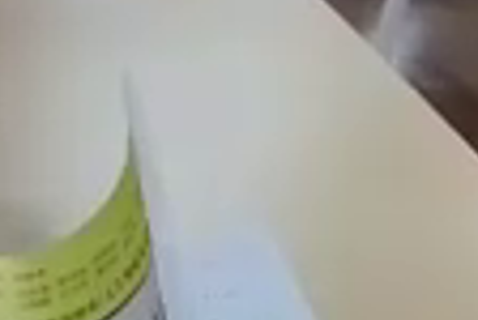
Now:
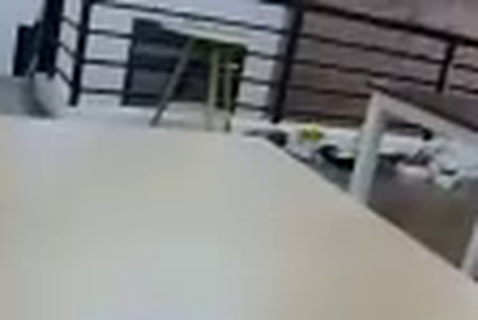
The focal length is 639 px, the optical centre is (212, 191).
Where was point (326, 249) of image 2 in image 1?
[214, 52]
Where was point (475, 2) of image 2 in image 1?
out of view
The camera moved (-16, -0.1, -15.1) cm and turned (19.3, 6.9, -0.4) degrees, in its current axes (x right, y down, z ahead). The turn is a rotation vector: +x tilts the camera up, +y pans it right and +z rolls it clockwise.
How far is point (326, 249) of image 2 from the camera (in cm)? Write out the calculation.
In image 1: (214, 52)
Lens distortion: small
Corrected for the turn = (214, 52) rotated by (-19.3, -6.9, 0.4) degrees = (137, 270)
Parallax in x = 137 - 326 = -189 px
Pixels from centre = 137 - 212 = -75 px
Depth = (focal length × move right - pixels from centre × move ahead) / parallax = (639 × (-16) - (-75) × (-15.1)) / (-189) = (-10224 - 1132.5) / (-189) = -11356.5 / (-189) = 60.1 cm
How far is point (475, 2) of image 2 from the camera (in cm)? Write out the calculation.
In image 1: out of view, so can't triangulate
Estimated depth ≈ 577.1 cm
